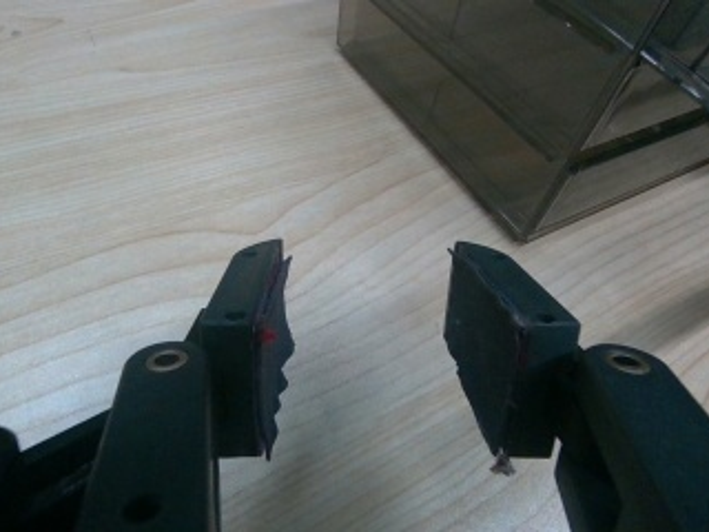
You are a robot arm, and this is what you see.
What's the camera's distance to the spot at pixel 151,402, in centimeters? Close to 6.1cm.
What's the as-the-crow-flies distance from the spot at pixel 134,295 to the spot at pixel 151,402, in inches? Roughly 3.5in in a straight line.
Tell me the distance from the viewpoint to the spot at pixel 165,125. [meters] It's roughly 0.184m from the lens.
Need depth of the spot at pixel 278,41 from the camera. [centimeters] Somewhere near 22.7cm.
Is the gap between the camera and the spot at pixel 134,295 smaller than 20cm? Yes
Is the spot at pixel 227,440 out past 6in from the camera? No
